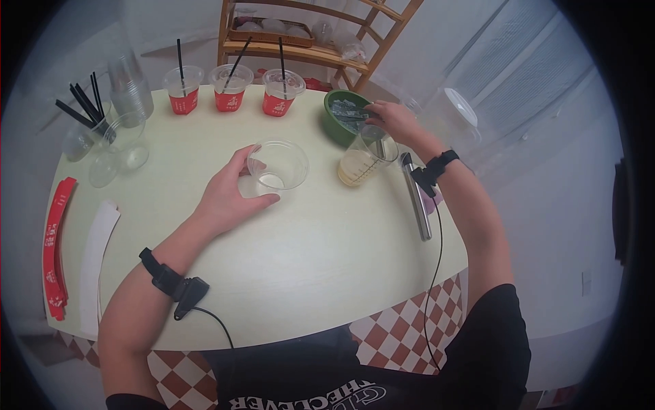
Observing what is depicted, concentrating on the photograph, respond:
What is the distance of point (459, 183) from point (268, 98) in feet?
1.399

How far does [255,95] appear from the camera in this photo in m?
0.447

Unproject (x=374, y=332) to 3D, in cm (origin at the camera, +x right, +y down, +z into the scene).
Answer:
(38.6, 70.5, 104.1)

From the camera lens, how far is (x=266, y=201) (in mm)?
326

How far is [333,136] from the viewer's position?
0.491 metres

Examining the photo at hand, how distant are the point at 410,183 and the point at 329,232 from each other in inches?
10.96

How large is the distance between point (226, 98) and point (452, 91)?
551mm

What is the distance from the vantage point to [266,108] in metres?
0.435

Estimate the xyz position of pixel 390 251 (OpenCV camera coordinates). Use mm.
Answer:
(177, 85, 427)

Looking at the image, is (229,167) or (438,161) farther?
(438,161)

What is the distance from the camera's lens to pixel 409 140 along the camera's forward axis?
0.373 metres

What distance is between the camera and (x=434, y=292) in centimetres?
122.6

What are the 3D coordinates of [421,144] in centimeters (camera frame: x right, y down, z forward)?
(22.6, -13.6, 36.2)

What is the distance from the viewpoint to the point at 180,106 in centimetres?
35.5

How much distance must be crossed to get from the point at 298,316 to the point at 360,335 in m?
0.917

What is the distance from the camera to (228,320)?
11.19 inches

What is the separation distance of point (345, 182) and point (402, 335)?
116.1cm

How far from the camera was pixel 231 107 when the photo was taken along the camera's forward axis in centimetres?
41.0

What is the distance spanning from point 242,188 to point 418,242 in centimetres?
41.5
